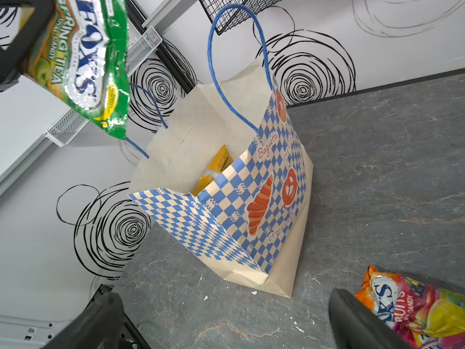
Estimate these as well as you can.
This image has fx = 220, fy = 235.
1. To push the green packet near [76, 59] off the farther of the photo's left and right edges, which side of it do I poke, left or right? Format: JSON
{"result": "left"}
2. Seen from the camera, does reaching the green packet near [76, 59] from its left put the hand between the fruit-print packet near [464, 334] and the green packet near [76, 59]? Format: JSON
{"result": "no"}
